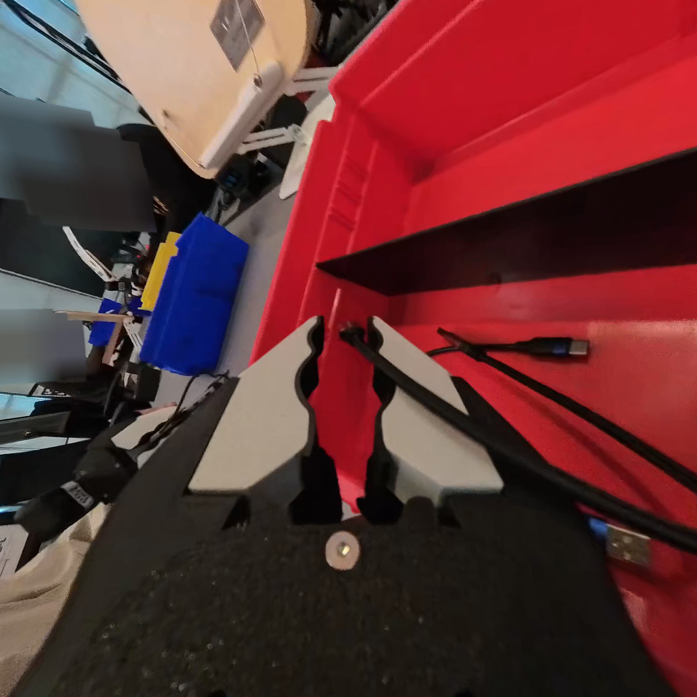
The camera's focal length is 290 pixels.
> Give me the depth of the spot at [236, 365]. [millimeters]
483 millimeters, roughly.
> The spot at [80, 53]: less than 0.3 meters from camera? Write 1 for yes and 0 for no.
0
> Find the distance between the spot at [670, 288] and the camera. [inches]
Close to 5.1 inches.
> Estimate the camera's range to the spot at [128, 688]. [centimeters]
Around 3.7 centimeters.
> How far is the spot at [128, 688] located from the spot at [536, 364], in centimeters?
Roughly 18.4 centimeters in a straight line.
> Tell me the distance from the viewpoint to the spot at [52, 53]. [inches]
I'd estimate 151.2 inches.
